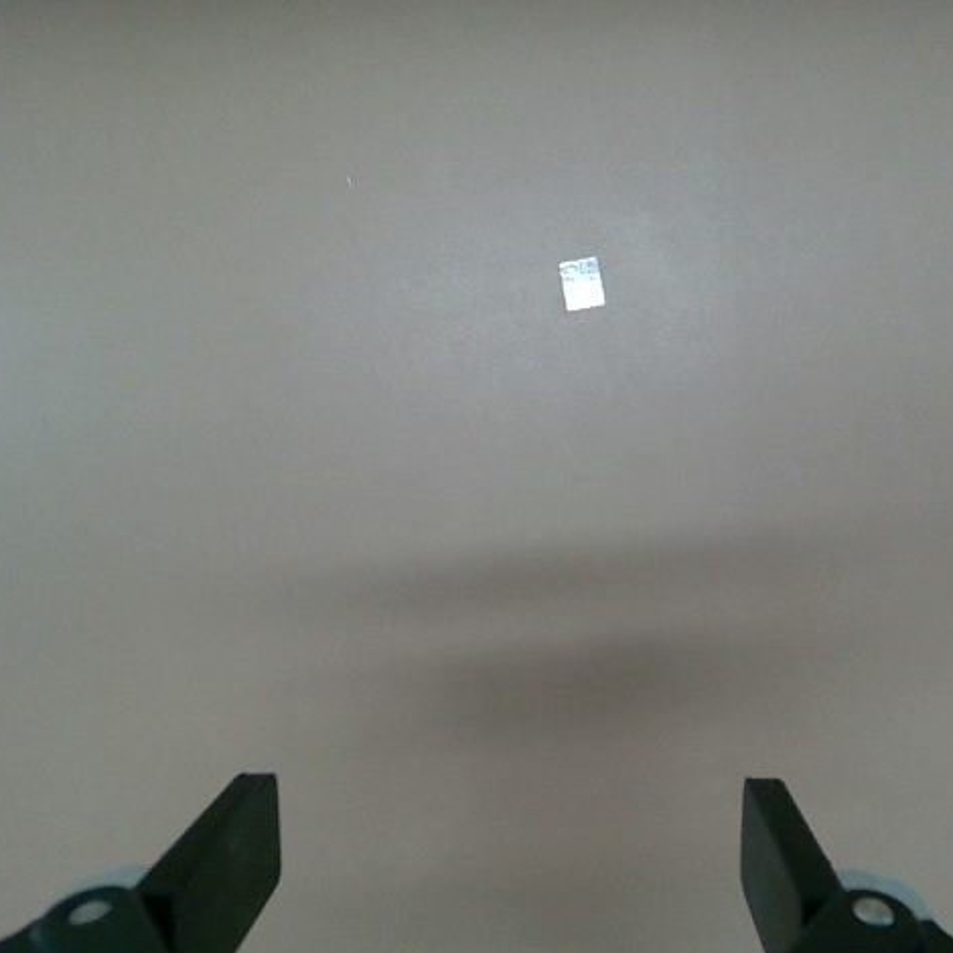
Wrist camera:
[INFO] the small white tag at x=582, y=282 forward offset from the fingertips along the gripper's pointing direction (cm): 35.0
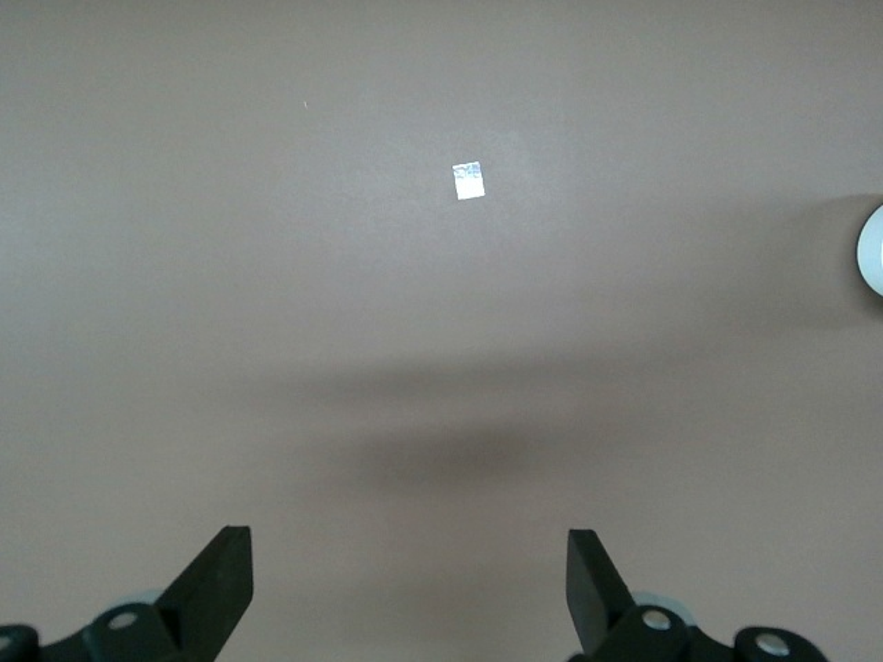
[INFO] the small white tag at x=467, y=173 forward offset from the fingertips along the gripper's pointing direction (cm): 33.4
